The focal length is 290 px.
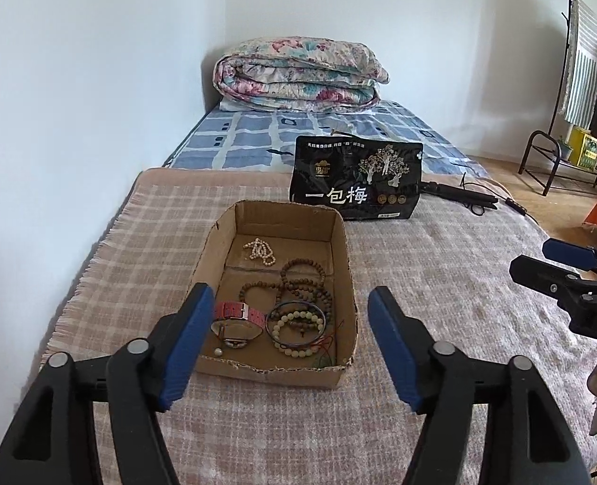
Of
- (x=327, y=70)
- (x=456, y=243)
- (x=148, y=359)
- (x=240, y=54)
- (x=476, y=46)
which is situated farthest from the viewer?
(x=476, y=46)

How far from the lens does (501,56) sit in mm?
1326

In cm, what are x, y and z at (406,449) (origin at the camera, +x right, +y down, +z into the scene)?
(11.0, 21.4, 22.6)

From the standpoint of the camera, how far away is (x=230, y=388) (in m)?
0.276

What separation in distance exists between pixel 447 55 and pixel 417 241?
5.326 ft

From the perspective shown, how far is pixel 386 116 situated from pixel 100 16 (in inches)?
48.24

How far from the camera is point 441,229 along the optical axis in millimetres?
517

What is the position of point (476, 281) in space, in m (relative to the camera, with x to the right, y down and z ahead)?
(0.287, 0.070, 0.406)

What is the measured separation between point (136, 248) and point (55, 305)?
0.169 m

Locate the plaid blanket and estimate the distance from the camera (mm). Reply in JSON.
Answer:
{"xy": [453, 294], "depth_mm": 392}

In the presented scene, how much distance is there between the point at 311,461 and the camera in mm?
221

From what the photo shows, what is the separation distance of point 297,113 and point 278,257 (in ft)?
2.913

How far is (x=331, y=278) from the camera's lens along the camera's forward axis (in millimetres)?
404

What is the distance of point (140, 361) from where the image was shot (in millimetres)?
72

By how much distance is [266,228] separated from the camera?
460 mm

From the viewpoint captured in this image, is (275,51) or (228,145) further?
(275,51)

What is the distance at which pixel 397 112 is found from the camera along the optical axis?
1322 millimetres

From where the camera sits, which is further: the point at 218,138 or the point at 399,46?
the point at 399,46
